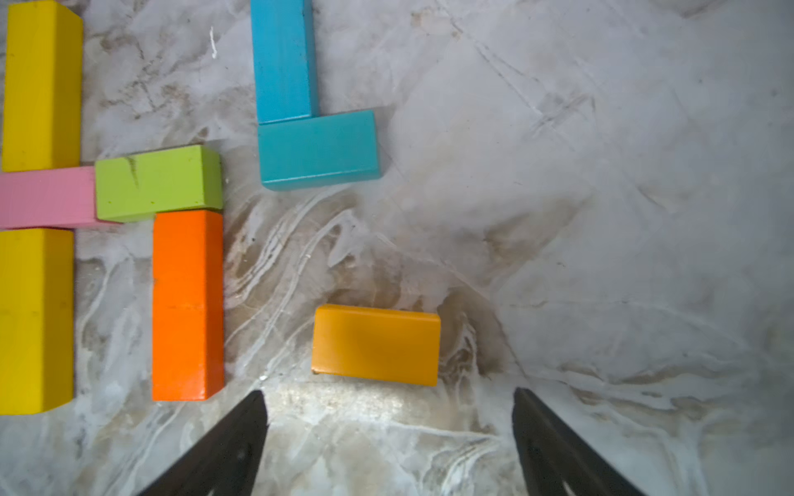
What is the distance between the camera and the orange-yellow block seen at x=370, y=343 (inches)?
Its depth is about 5.1in.
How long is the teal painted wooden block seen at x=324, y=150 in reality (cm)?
Approximately 5.9cm.
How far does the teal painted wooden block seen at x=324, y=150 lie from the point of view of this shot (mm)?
Depth: 137mm.
